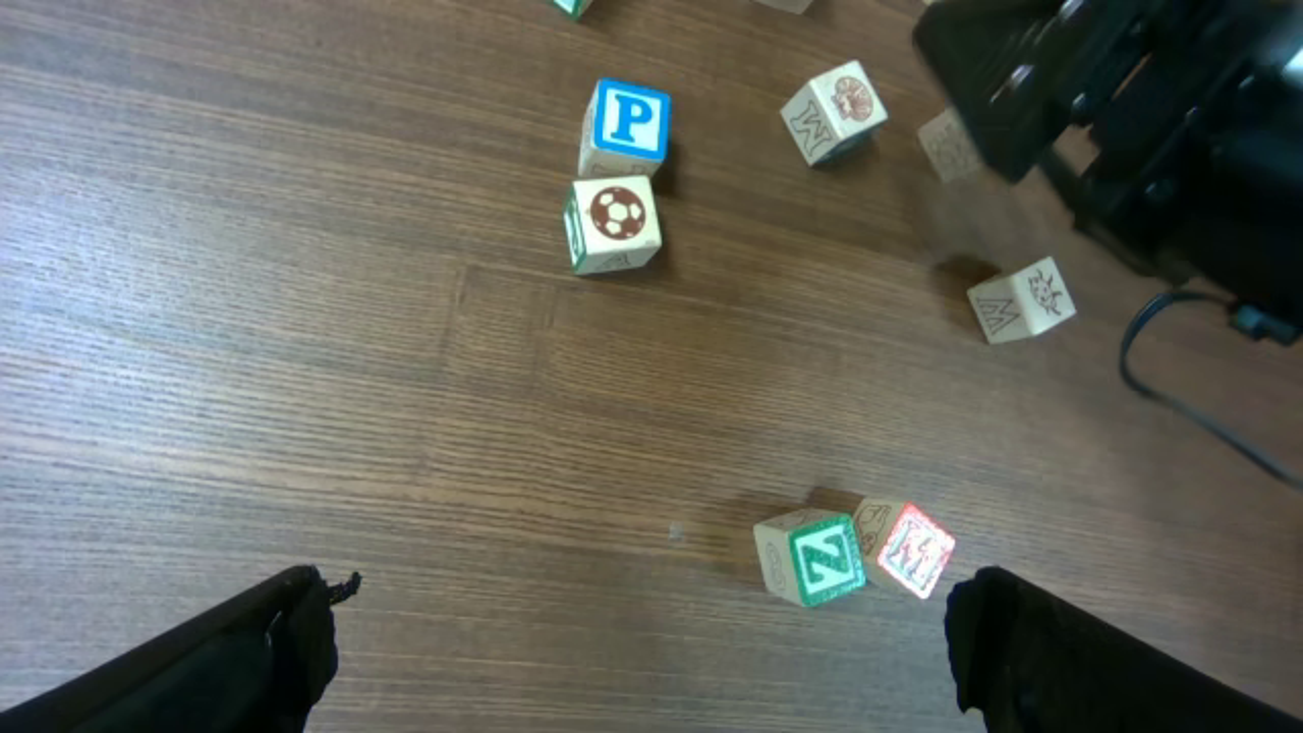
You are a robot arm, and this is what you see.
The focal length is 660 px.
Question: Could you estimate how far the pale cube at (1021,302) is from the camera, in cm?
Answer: The depth is 30.4 centimeters.

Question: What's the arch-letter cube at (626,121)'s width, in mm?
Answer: 34 millimeters, roughly.

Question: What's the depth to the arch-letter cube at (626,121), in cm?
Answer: That's 25.9 centimeters.

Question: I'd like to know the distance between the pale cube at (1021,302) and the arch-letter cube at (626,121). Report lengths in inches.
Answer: ~7.8 inches

